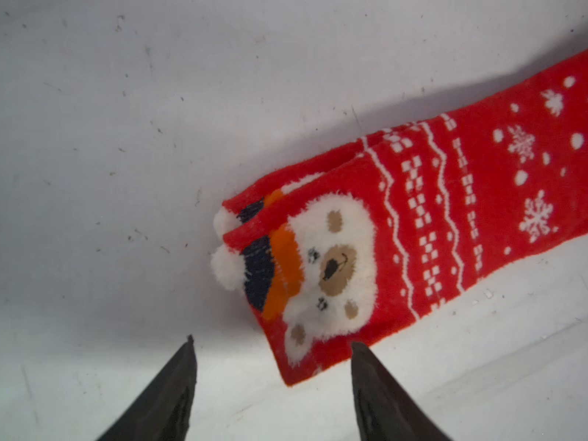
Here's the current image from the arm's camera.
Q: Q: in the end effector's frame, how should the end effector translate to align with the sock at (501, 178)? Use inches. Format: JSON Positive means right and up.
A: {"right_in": 4.0, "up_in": 2.0}
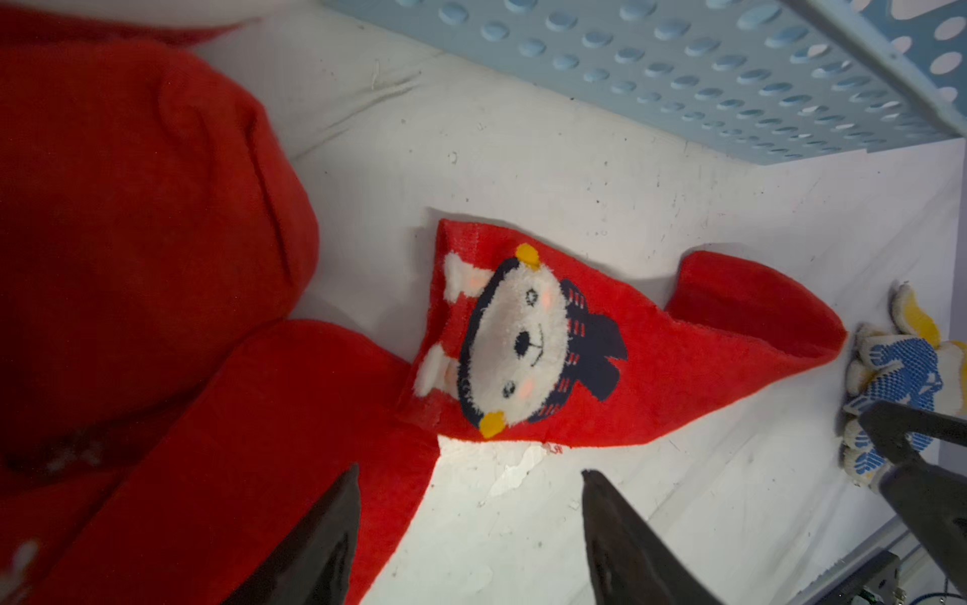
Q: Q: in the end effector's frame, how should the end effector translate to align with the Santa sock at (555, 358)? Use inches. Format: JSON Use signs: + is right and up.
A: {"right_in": 1.3, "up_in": 0.1}
